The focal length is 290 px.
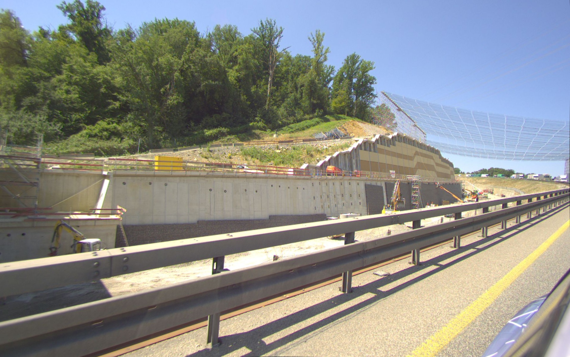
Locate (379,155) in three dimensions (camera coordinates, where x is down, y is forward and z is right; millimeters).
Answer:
(-4854, 76562, 25666)

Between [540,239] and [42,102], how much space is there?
70175 mm

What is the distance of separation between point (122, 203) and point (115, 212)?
1086 millimetres

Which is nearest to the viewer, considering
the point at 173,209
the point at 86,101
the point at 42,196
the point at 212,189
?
the point at 42,196

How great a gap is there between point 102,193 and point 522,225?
30916mm

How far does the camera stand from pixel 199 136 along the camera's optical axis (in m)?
65.4

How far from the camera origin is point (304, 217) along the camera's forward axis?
151ft

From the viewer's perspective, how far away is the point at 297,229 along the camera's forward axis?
44009mm

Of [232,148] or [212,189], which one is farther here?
[232,148]

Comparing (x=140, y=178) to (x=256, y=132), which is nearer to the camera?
(x=140, y=178)

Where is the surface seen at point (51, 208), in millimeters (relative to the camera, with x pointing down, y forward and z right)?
(2464, 22440, -17485)

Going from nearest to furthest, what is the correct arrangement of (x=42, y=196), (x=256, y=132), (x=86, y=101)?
(x=42, y=196) < (x=86, y=101) < (x=256, y=132)

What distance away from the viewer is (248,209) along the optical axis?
3910cm

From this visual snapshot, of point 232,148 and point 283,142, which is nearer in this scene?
point 232,148

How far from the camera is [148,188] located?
30850 mm

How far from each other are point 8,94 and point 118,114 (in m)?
32.3

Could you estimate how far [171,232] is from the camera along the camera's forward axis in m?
31.5

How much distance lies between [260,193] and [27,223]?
82.0 feet

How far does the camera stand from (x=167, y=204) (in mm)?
31899

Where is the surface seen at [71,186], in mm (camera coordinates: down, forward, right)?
(1042, 27790, -19771)

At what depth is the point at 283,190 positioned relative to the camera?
44030 mm

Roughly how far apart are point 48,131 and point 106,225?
34.9 metres

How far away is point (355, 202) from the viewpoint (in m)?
58.8
